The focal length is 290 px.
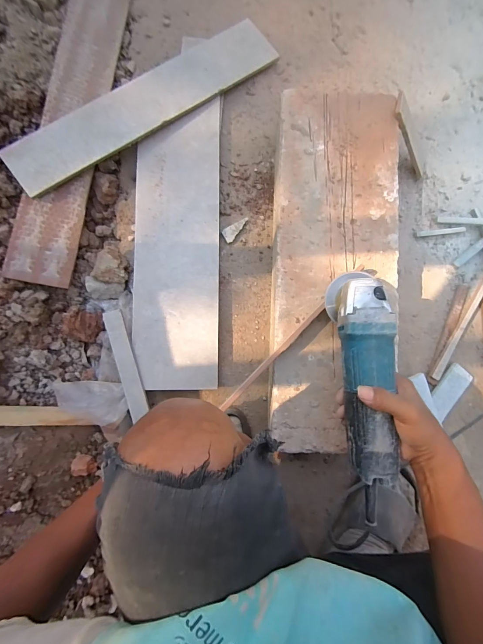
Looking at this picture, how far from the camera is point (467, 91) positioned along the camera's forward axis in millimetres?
591

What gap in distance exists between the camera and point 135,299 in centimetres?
54.9

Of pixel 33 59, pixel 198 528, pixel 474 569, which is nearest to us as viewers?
pixel 198 528

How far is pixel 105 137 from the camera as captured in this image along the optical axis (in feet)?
1.749

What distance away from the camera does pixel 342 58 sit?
59.3cm

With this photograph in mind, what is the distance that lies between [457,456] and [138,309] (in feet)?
1.686

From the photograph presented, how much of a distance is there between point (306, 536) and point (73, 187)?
2.487 ft

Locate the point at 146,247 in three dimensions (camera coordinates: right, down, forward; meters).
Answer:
(-0.178, -0.141, 0.553)

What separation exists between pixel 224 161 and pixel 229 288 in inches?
10.18

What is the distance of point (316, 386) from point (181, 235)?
0.362m

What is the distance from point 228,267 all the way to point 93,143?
32.6cm

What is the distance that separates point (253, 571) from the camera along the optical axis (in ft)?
0.696

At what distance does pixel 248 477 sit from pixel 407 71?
81.8cm

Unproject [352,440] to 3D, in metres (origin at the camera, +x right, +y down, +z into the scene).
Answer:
(0.135, 0.143, 0.359)

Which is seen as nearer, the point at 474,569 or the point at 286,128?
the point at 474,569

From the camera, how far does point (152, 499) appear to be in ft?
0.590

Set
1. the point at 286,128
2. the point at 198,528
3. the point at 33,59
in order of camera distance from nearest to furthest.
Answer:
the point at 198,528 < the point at 286,128 < the point at 33,59

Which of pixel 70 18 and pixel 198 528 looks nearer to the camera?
pixel 198 528

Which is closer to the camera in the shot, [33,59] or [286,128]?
[286,128]

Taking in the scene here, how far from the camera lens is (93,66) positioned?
1.822 feet

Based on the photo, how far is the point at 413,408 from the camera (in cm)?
31.9

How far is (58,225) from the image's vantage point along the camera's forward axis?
0.533 m

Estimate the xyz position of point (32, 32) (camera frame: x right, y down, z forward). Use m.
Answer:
(-0.376, -0.522, 0.527)
